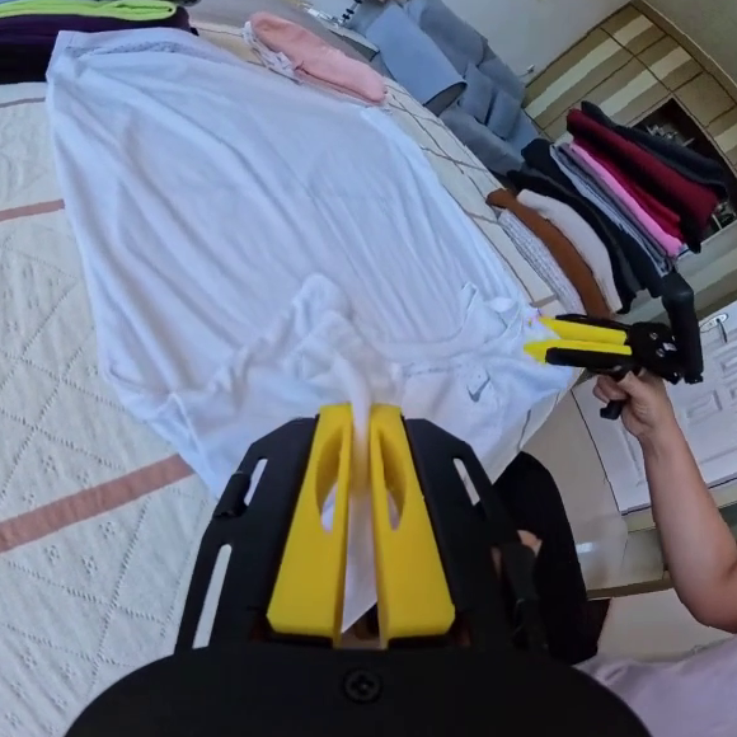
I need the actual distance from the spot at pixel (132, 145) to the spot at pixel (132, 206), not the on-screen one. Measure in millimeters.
The segment joining the spot at pixel (132, 145) and the spot at pixel (132, 206) has a length of 92 millimetres.
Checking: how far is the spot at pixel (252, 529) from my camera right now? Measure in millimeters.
The photo places the spot at pixel (252, 529) at a depth of 73 millimetres.
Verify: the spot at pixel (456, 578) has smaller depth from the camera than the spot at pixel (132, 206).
Yes.
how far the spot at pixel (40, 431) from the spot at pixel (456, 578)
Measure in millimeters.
The actual distance between the spot at pixel (40, 431) and the spot at pixel (456, 578) is close to 178 millimetres.
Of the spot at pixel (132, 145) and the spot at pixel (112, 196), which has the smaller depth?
Between the spot at pixel (132, 145) and the spot at pixel (112, 196), the lens is nearest to the spot at pixel (112, 196).
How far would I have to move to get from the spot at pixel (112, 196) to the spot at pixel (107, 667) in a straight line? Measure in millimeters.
The spot at pixel (107, 667) lies at a distance from the spot at pixel (112, 196) of about 283 millimetres.
